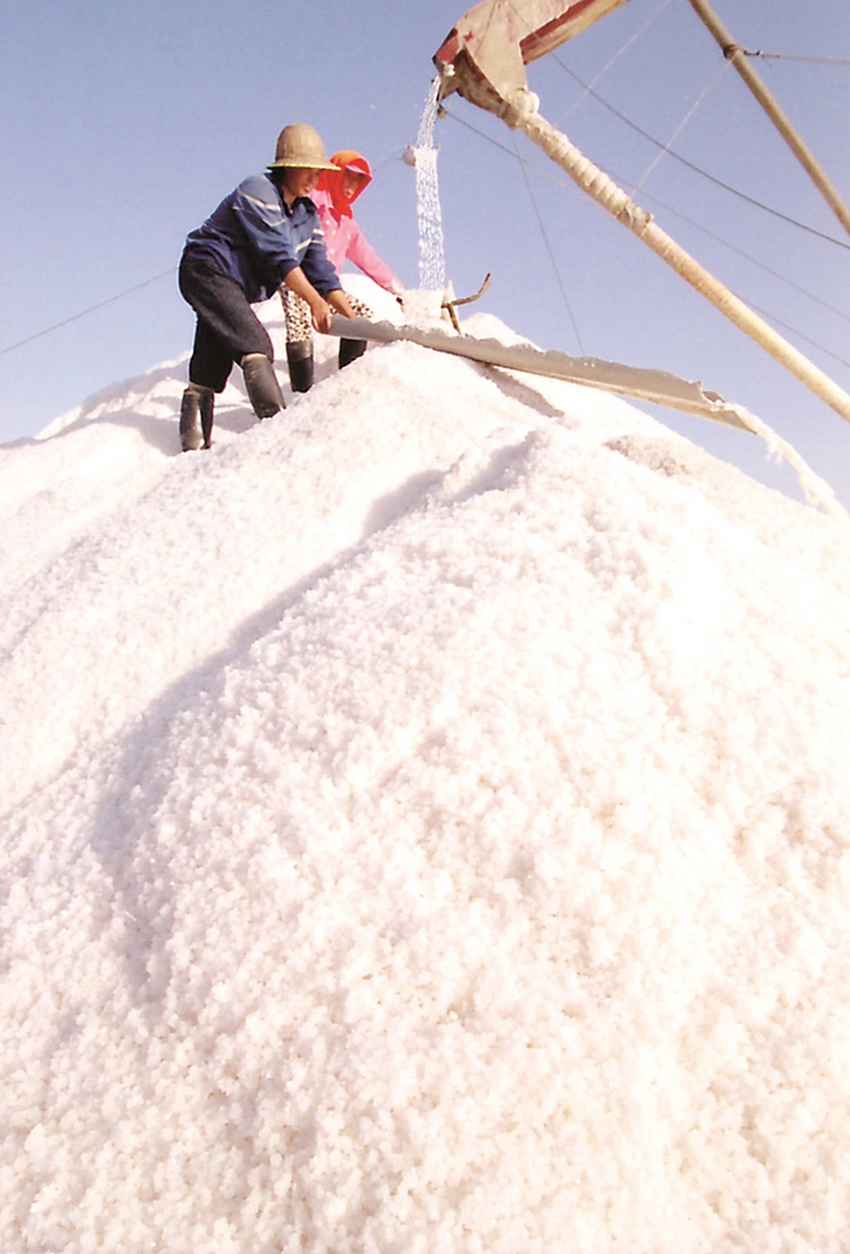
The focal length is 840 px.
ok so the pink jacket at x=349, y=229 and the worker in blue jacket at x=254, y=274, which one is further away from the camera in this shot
The more distant is the pink jacket.
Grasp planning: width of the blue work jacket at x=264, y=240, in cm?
About 57.5 centimetres, judging by the image.
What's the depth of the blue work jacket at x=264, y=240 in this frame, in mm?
3411 millimetres from the camera.
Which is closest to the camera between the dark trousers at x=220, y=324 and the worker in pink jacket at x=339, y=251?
Going with the dark trousers.
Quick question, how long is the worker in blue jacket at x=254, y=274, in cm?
My estimate is 140.0 centimetres.
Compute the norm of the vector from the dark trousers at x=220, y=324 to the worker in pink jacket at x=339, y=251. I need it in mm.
My estimate is 1760 millimetres.
